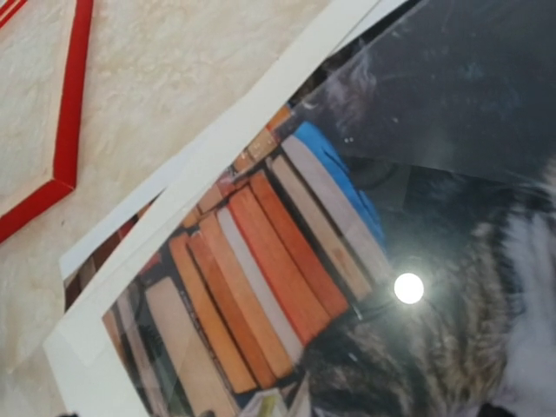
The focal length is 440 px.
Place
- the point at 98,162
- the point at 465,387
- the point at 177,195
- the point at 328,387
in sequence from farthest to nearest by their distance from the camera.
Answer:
1. the point at 98,162
2. the point at 177,195
3. the point at 328,387
4. the point at 465,387

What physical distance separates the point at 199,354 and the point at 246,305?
0.032m

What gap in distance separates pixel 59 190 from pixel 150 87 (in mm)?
96

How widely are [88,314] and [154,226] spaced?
0.064 meters

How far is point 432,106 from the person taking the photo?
0.173 m

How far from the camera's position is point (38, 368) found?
247 millimetres

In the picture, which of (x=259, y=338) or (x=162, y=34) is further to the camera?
(x=162, y=34)

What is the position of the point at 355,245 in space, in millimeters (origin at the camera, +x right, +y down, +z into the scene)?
(32, 14, 169)

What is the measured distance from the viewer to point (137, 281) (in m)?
0.223

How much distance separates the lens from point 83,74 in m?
0.352

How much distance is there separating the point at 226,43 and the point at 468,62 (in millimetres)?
151

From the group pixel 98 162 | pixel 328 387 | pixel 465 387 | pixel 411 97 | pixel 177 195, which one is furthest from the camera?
pixel 98 162

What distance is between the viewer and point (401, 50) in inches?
7.49

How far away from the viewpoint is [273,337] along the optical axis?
173mm

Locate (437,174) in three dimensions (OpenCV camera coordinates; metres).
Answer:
(0.062, -0.013, 0.162)

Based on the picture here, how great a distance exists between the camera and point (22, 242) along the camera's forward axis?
1.014 ft

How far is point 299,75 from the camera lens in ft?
0.710

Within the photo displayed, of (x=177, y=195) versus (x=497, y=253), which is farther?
(x=177, y=195)

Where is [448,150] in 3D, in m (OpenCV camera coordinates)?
(0.067, -0.022, 0.163)

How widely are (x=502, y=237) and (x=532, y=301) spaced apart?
0.079 ft

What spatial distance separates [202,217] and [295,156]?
0.055m

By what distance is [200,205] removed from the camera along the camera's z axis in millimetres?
218

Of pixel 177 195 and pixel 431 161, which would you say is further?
pixel 177 195
